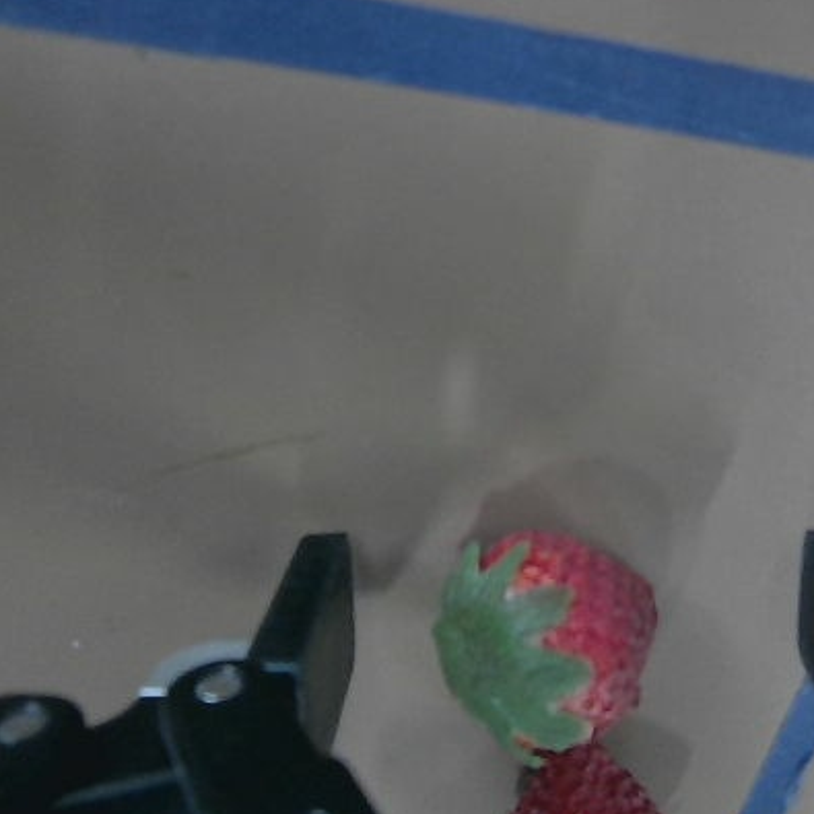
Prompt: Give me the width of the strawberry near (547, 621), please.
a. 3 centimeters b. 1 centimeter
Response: a. 3 centimeters

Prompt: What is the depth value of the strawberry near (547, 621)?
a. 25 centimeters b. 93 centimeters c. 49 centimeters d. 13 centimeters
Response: d. 13 centimeters

